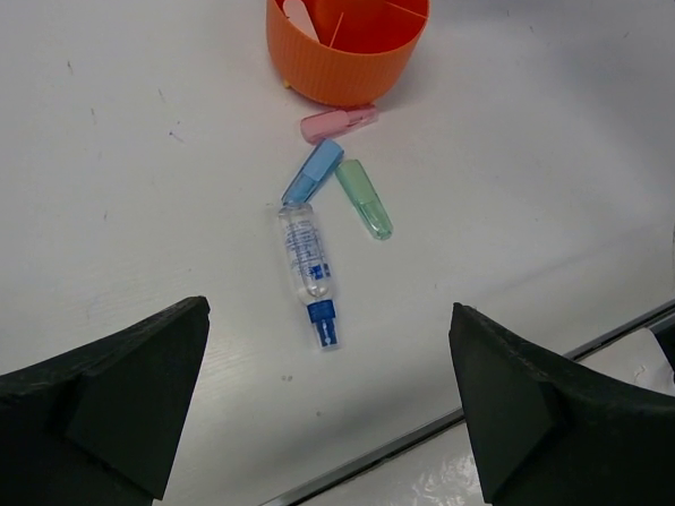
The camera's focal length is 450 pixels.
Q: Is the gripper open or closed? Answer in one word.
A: Open
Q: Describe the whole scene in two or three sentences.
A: A round orange container with dividers inside stands on a scuffed white surface, with a light-coloured object in it. Near it lie a pink, a blue and a green highlighter-like item, along with a clear tube that has blue print and a blue cap. Two dark gripper fingers reach in from the lower left and right, and a metallic strip runs along the edge of the surface.
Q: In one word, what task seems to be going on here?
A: Tidying
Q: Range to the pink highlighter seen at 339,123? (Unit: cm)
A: approx. 45.1 cm
